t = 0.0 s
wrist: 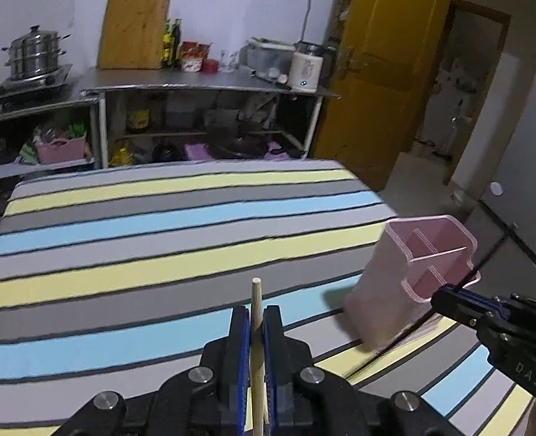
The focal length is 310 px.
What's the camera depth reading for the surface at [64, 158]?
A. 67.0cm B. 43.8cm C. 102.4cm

C

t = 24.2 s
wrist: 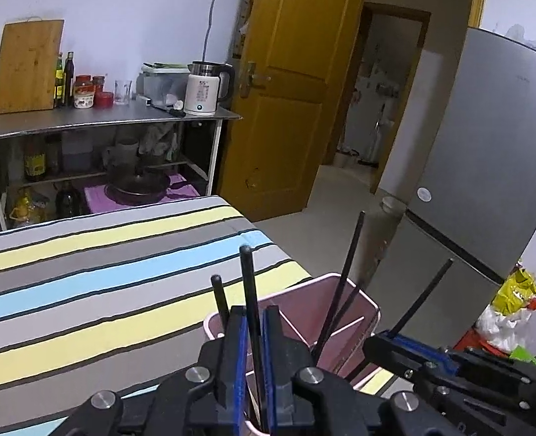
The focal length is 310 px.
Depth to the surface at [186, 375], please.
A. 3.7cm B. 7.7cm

B

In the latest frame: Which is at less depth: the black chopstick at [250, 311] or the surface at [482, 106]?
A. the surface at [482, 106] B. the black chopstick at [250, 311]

B

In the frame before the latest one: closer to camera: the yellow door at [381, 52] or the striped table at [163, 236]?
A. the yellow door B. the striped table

B

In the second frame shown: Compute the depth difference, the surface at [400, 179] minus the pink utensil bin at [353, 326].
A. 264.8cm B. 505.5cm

A

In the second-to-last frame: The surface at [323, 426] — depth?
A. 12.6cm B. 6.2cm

B

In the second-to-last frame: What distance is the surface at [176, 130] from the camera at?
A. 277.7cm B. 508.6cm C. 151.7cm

C

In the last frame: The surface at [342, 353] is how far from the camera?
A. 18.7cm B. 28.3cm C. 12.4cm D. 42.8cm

B

